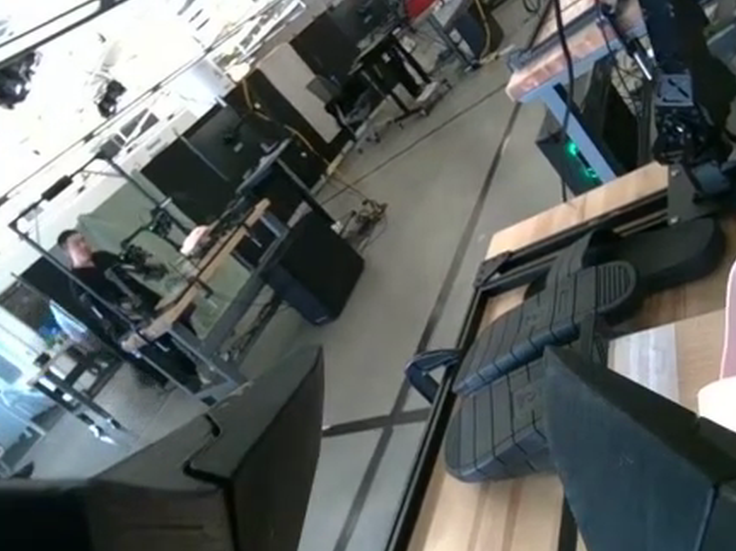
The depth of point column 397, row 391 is 2620 millimetres.
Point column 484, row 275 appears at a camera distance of 950 millimetres.
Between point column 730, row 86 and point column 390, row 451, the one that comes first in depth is point column 730, row 86.
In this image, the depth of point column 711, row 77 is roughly 596 millimetres.
